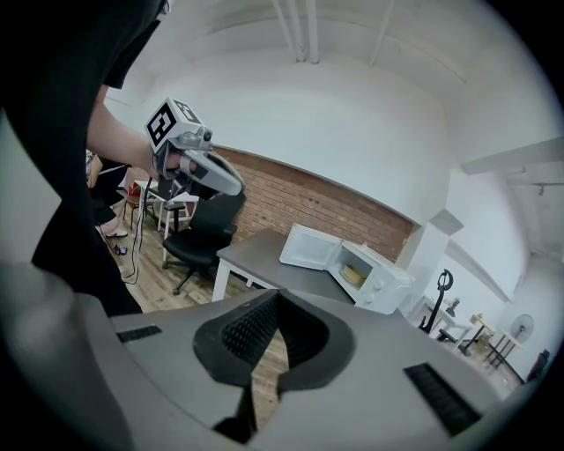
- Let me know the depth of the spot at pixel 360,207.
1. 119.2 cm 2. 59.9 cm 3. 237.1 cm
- 1
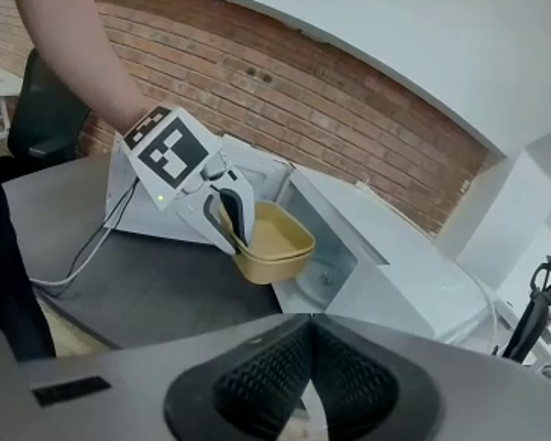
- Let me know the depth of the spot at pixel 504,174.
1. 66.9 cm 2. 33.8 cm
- 1
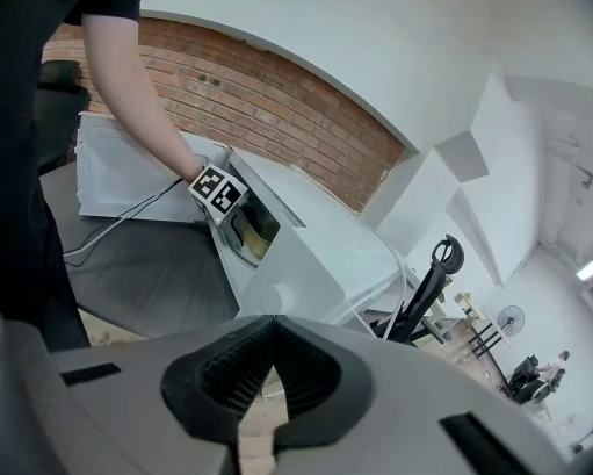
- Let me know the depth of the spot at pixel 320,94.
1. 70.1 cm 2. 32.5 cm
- 1
